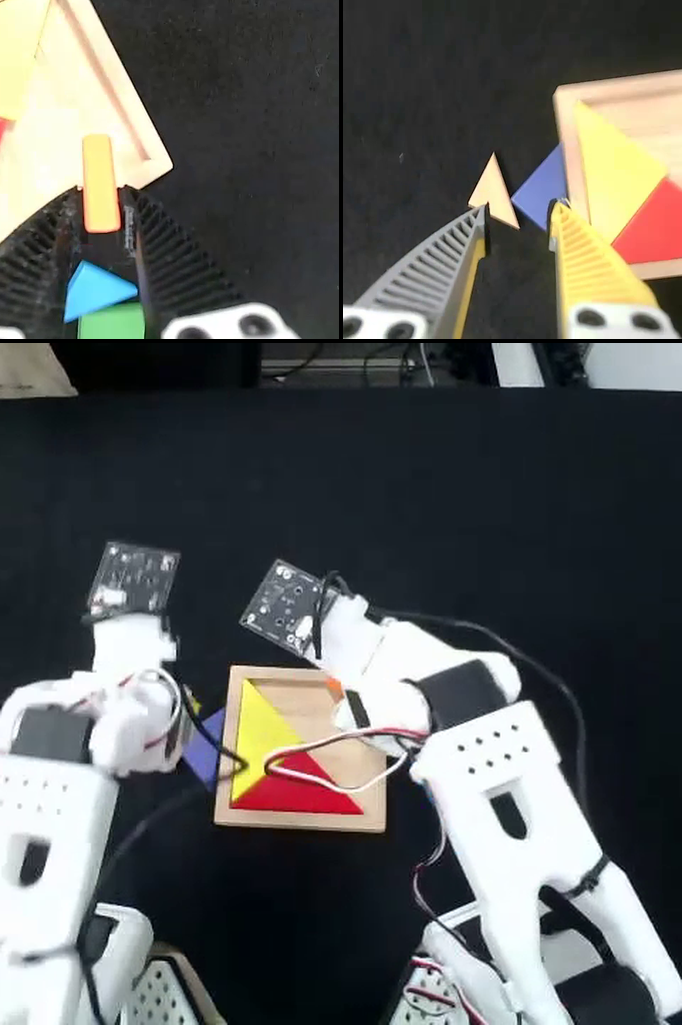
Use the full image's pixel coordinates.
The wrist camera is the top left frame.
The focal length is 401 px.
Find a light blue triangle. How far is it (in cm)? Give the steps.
Location: (93, 287)
Endpoints: (84, 260), (102, 308)
Span in pixels = √((102 − 84)² + (308 − 260)²) = 51 px
True span ≈ 2.8 cm
Depth = focal length × true span / span in pixels = 401 × 2.8 / 51 = 22.0 cm
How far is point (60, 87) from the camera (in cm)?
20.3
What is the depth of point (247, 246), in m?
0.24
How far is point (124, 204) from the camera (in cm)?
12.4
